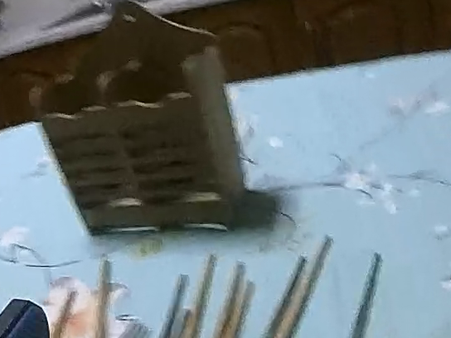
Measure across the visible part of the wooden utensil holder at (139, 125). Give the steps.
Actual size ~ 19.3 cm
Edges: (119, 2), (154, 226)
Size in the image = sqrt((154 - 119)**2 + (226 - 2)**2) = 227 px
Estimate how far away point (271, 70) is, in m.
1.440
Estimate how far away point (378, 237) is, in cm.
35.7
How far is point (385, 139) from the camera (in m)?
0.488
